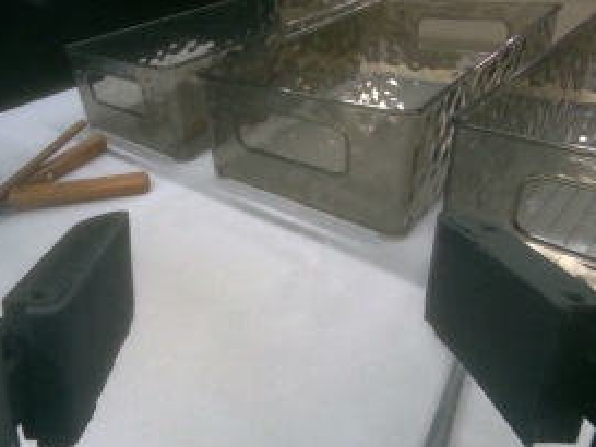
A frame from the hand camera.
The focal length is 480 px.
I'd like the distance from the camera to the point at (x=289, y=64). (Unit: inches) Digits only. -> 15.4
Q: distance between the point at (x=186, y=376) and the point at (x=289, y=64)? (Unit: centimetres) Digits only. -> 27.7
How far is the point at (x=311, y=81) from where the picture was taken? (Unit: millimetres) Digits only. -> 426
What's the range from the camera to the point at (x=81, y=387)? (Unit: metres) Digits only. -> 0.068
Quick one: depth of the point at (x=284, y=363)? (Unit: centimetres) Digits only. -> 20.9
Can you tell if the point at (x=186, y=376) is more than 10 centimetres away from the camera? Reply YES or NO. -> YES
